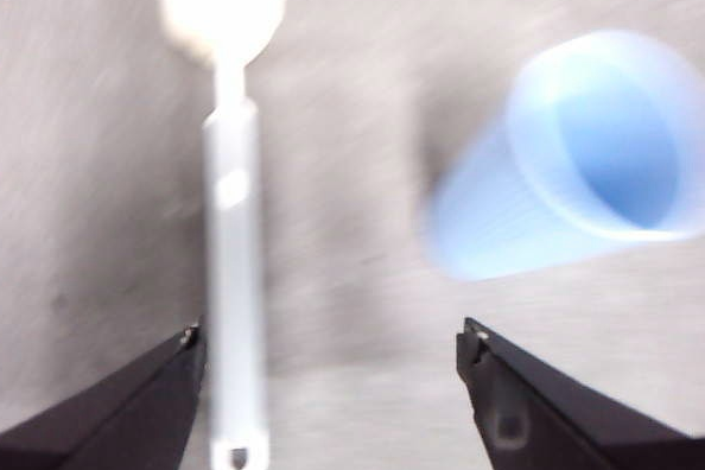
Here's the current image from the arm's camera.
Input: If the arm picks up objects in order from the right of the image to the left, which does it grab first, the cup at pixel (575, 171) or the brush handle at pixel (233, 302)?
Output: The cup
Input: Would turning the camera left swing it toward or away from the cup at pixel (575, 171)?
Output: Away from
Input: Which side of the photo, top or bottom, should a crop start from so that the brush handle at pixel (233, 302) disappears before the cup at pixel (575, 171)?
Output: Bottom
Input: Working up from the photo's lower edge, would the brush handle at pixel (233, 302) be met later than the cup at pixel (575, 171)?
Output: No
